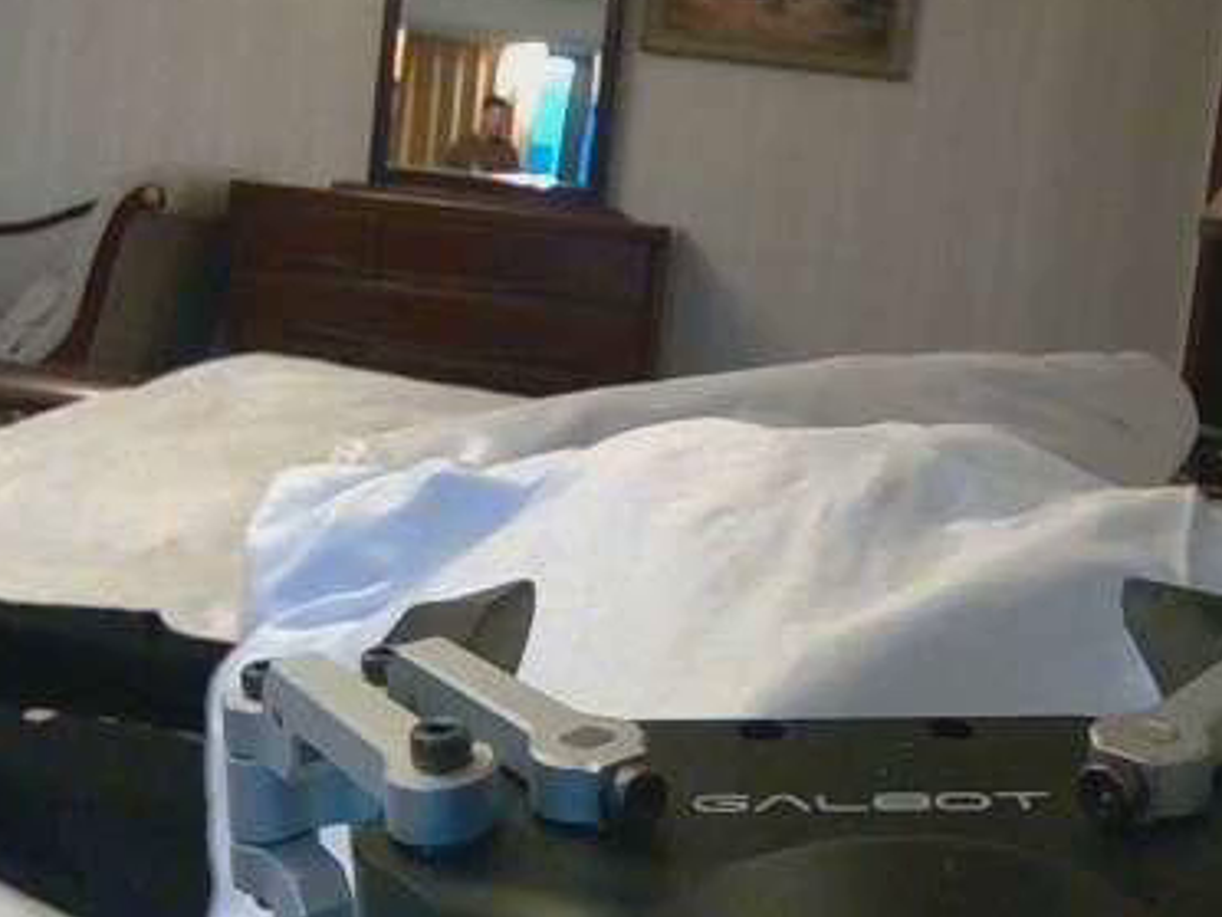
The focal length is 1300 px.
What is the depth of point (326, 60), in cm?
379.7
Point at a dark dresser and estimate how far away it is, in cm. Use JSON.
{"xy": [461, 290], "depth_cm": 334.7}
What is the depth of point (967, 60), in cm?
381.7
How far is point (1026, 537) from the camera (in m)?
0.393
